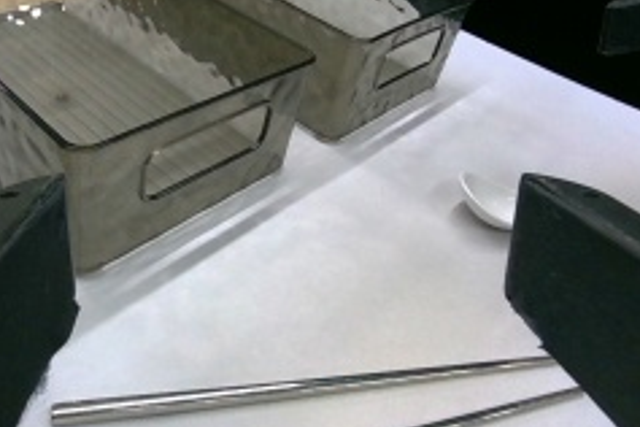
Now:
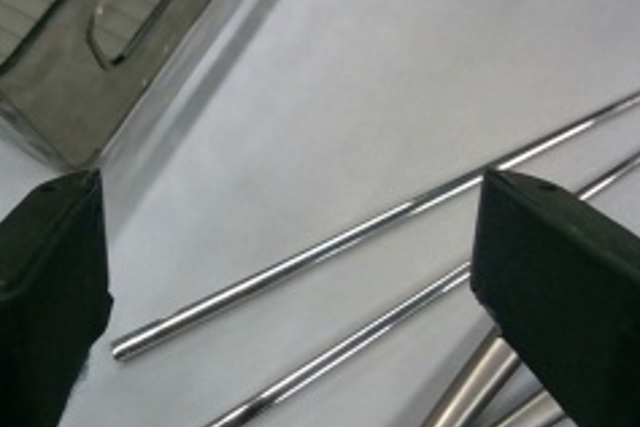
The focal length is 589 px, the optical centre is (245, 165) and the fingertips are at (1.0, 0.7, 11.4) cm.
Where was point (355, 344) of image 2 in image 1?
out of view
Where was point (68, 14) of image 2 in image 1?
[142, 140]
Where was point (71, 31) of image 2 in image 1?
[137, 153]
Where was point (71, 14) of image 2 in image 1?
[143, 142]
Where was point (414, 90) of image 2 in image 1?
[357, 305]
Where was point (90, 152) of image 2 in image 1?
[96, 262]
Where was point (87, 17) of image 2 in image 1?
[148, 153]
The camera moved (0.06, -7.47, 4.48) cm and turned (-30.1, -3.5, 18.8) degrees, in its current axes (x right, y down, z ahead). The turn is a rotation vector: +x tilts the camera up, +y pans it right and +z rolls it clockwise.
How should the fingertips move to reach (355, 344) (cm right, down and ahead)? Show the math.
Same point in image 1: out of view, so can't triangulate
Estimated depth ~ 19.4 cm
Right of the camera = (x - centre x) * depth / focal length = (355 - 245) * 19.4 / 589 = 3.6 cm
Down from the camera = (y - centre y) * depth / focal length = (344 - 165) * 19.4 / 589 = 5.9 cm
From the fingertips = (right, down, depth) - fingertips = (3.6, 5.9, 19.4) - (1.0, 0.7, 11.4) = (2.6, 5.2, 8.0) cm
Would the fingertips close on that exact spot? no
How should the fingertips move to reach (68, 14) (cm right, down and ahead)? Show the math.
Same point in image 1: (142, 140)
Lens distortion: small
With the camera's turn undone = (142, 140) rotated by (30.1, 3.5, -18.8) degrees = (106, -164)
Disparity in y = -164 - 14 = -178 px
Pixels from centre = -164 - 165 = -329 px
Depth = (focal length * move down - pixels from centre * move ahead) / disparity = (589 * (-7.47) - (-329) * 4.48) / (-178) = (-4399.83 - (-1473.92)) / (-178) = -2925.91 / (-178) = 16.4 cm
Right of the camera = (x - centre x) * depth / focal length = (68 - 245) * 16.4 / 589 = -4.9 cm
Down from the camera = (y - centre y) * depth / focal length = (14 - 165) * 16.4 / 589 = -4.2 cm
From the fingertips = (right, down, depth) - fingertips = (-4.9, -4.2, 16.4) - (1.0, 0.7, 11.4) = (-5.9, -4.9, 5.0) cm
Would the fingertips close on that exact spot? no
